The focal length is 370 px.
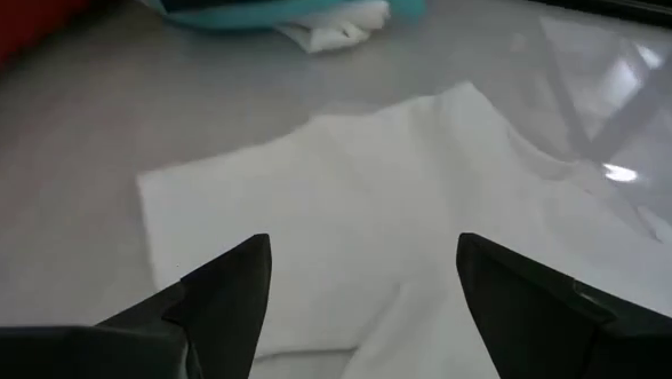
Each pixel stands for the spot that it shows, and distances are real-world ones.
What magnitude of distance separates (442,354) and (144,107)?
11.07 inches

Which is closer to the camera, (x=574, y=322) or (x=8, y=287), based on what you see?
(x=574, y=322)

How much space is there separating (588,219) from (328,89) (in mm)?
229

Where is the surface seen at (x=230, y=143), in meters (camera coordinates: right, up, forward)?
(-0.081, 0.035, 0.281)

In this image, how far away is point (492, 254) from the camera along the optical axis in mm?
89

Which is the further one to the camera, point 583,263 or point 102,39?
point 102,39

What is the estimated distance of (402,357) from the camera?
0.643ft

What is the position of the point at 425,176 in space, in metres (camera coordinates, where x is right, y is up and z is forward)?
(0.067, 0.009, 0.279)

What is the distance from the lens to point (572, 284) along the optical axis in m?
0.073

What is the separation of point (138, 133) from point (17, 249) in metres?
0.109

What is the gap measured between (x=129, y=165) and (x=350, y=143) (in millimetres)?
162

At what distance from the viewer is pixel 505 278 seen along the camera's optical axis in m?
0.082

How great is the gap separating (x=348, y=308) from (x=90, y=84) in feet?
0.932

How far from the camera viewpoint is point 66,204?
0.762 feet

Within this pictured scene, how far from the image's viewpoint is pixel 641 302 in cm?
23.0

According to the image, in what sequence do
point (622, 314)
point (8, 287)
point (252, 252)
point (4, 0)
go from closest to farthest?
point (622, 314), point (252, 252), point (8, 287), point (4, 0)

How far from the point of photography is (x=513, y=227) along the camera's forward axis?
0.844 feet

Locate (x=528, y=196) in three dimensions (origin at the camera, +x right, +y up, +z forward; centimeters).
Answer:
(14.3, -0.5, 27.6)

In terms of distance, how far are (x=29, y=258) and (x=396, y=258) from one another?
0.215 meters

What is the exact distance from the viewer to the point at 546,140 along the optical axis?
0.317m

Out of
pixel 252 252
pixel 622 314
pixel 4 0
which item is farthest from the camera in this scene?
pixel 4 0

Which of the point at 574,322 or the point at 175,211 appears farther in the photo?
the point at 175,211

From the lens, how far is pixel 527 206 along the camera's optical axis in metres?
0.269
